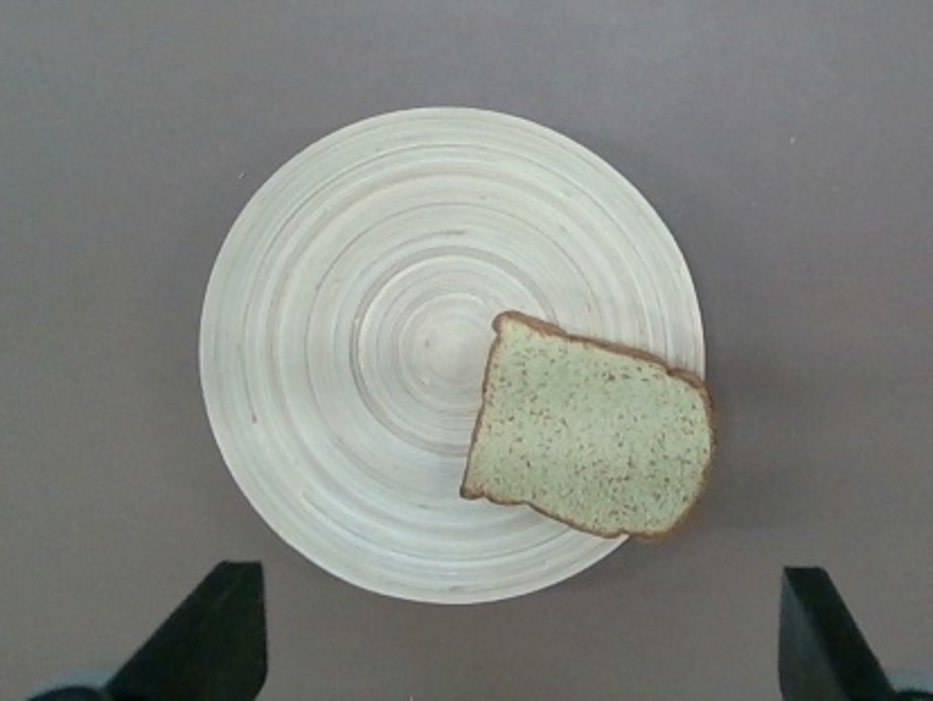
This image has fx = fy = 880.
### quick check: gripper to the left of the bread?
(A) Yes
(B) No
(A)

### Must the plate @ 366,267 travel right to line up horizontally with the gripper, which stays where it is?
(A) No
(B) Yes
(B)

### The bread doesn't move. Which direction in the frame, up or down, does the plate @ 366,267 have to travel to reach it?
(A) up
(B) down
(B)

